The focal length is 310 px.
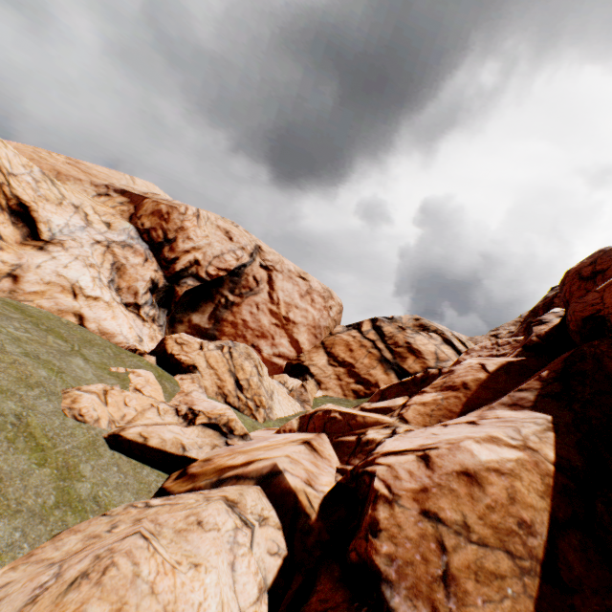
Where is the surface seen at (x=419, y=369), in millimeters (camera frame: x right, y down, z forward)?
(12081, 6780, 32625)

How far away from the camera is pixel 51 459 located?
8742 mm

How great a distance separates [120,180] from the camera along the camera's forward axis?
36.1 m

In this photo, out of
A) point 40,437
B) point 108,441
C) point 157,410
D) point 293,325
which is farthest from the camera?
point 293,325

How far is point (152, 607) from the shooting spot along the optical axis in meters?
4.18

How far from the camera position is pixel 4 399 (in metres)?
9.55

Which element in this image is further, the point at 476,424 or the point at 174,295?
the point at 174,295

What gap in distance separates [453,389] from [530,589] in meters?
9.13

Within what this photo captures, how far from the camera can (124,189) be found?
32469 millimetres

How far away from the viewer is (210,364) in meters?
20.7

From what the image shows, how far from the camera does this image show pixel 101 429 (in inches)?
428

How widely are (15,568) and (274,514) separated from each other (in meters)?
5.29

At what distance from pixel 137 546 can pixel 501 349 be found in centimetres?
3201

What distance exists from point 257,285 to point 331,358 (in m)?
12.2

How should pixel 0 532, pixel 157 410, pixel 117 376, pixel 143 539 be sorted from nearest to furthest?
pixel 143 539 < pixel 0 532 < pixel 157 410 < pixel 117 376

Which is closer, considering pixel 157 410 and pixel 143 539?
pixel 143 539

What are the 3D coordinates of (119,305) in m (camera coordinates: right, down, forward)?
(-14.91, -0.04, 24.41)

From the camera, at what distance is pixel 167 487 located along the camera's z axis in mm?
10070

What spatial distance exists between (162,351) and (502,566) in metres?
20.2

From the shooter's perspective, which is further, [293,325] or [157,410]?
[293,325]

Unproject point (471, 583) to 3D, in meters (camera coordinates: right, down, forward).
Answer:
(2.85, 4.77, 5.25)

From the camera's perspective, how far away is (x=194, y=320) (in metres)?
32.3

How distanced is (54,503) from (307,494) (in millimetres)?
6528
